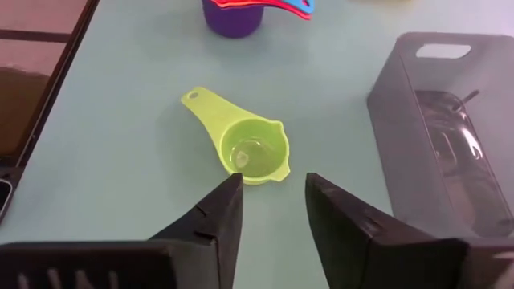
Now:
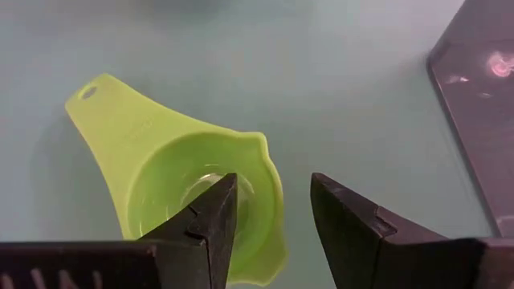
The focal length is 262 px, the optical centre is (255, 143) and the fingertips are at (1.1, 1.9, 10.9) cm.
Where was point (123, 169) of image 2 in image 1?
[217, 131]
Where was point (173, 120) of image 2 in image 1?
[238, 112]
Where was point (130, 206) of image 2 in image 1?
[222, 147]
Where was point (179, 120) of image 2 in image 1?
[241, 111]
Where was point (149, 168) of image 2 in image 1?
[229, 132]
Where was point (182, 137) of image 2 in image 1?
[243, 120]
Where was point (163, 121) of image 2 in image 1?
[233, 112]
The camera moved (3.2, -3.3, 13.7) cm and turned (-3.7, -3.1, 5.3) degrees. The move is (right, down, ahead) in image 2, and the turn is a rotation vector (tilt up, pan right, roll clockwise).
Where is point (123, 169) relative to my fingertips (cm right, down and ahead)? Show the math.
Same point in image 1: (217, 131)
Lens distortion: small
Without the rotation = (217, 131) rotated by (3.7, 3.1, -5.3) degrees = (229, 117)
Disparity in x = 229 - 123 = 106 px
Pixels from centre = 229 - 255 = -26 px
Depth = (focal length · move right - pixels from centre · move ahead) / disparity = (262 · 3.2 - (-26) · 13.7) / 106 = (838.4 - (-356.2)) / 106 = 1194.6 / 106 = 11.3 cm
Right of the camera = (x - centre x) · depth / focal length = (123 - 255) · 11.3 / 262 = -5.7 cm
Down from the camera = (y - centre y) · depth / focal length = (169 - 143) · 11.3 / 262 = 1.1 cm
Offset = (right, down, depth) - fingertips = (-5.7, 1.1, 11.3) - (1.1, 1.9, 10.9) = (-6.8, -0.8, 0.4) cm
If I closed now, would that point be between the fingertips? no
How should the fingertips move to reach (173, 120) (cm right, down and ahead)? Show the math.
Same point in image 1: (238, 112)
Lens distortion: small
Without the rotation = (238, 112) rotated by (3.7, 3.1, -5.3) degrees = (248, 96)
Disparity in x = 248 - 173 = 75 px
Pixels from centre = 248 - 255 = -7 px
Depth = (focal length · move right - pixels from centre · move ahead) / disparity = (262 · 3.2 - (-7) · 13.7) / 75 = (838.4 - (-95.9)) / 75 = 934.3 / 75 = 12.5 cm
Right of the camera = (x - centre x) · depth / focal length = (173 - 255) · 12.5 / 262 = -3.9 cm
Down from the camera = (y - centre y) · depth / focal length = (120 - 143) · 12.5 / 262 = -1.1 cm
Offset = (right, down, depth) - fingertips = (-3.9, -1.1, 12.5) - (1.1, 1.9, 10.9) = (-5.0, -3.0, 1.6) cm
If I closed now, would that point be between the fingertips? no
